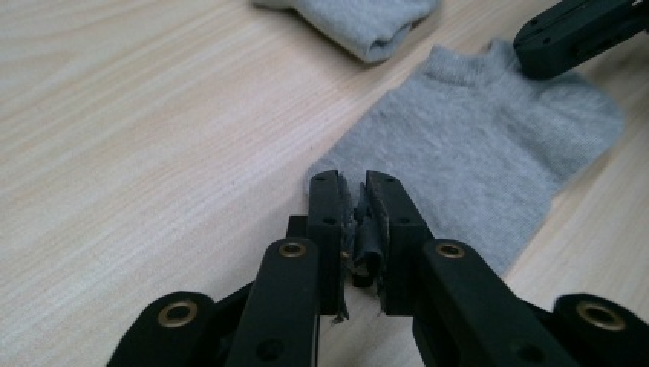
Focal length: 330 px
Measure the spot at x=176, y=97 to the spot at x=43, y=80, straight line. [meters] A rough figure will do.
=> 0.06 m
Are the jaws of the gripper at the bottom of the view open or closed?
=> They look nearly closed, with only a narrow gap between them.
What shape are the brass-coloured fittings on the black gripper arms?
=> Round, like small rings
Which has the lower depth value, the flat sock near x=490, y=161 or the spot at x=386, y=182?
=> the spot at x=386, y=182
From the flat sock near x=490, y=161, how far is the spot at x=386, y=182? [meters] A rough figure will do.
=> 0.07 m
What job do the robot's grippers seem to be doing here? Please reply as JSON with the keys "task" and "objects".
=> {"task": "handling or folding socks", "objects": ["grey socks"]}
